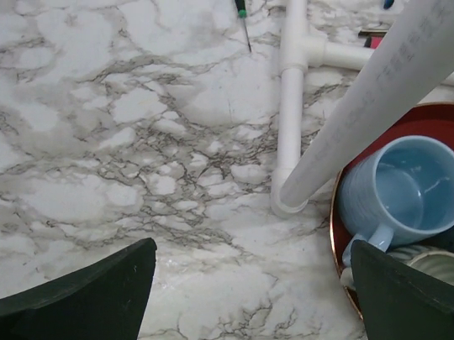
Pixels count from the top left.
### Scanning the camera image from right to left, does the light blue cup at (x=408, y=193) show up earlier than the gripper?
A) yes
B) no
A

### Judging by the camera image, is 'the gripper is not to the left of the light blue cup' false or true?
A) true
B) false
B

